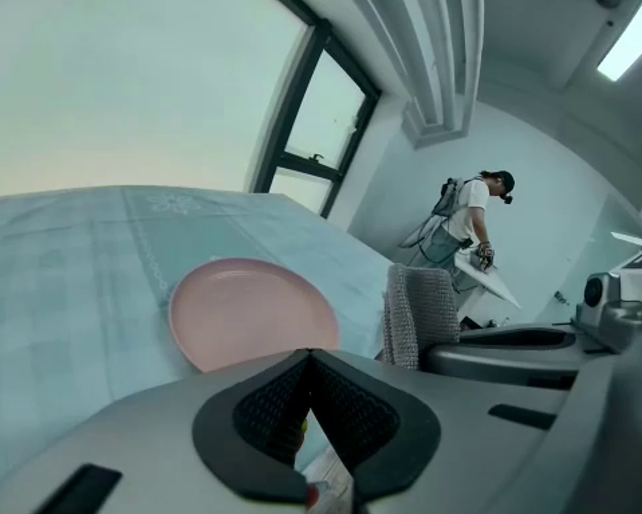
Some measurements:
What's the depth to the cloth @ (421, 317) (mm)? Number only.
114

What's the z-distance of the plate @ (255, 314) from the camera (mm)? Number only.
308

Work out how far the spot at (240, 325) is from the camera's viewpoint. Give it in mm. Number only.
278

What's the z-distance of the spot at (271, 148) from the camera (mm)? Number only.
1112

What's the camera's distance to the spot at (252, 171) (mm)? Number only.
1193

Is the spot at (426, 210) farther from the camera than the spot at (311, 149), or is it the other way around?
spot at (426, 210)

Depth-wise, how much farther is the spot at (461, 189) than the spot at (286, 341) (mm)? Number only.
1074

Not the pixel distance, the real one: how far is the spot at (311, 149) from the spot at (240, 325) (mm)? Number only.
1490

